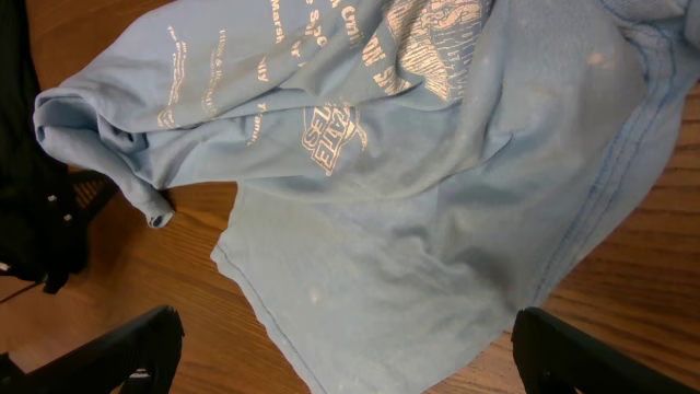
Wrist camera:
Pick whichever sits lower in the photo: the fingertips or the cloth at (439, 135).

The fingertips

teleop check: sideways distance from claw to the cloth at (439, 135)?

Right by 0.054 m

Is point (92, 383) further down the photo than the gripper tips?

Yes

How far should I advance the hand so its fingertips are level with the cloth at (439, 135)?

Roughly 0.135 m

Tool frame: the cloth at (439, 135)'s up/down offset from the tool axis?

Up by 0.016 m

